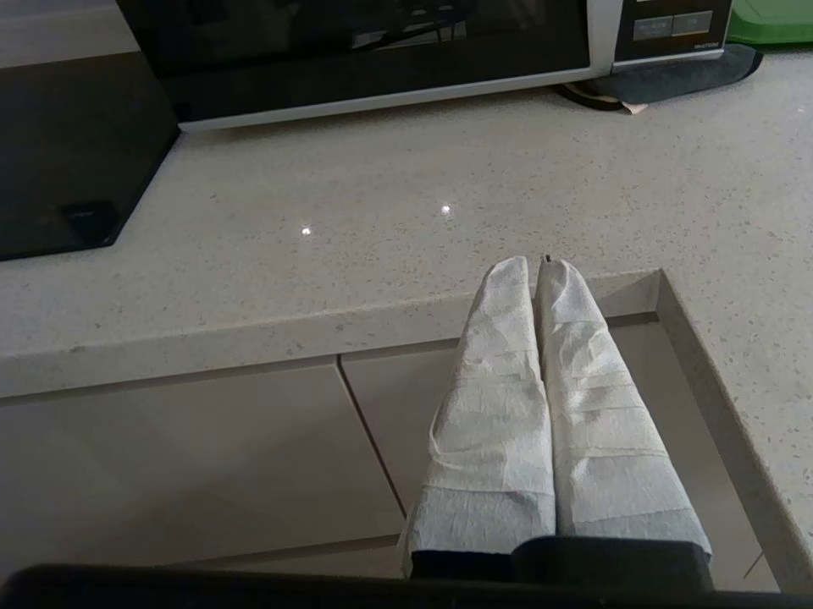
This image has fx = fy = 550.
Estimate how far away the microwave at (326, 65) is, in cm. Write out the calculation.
True span ≈ 40.9 cm
Endpoints: (150, 65), (644, 65)
Span in pixels = 644 - 150 = 494 px
Distance = focal length · true span / span in pixels = 550 · 40.9 / 494 = 45.5 cm
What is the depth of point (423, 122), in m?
0.50
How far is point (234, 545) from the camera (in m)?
0.50
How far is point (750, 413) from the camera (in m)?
0.26
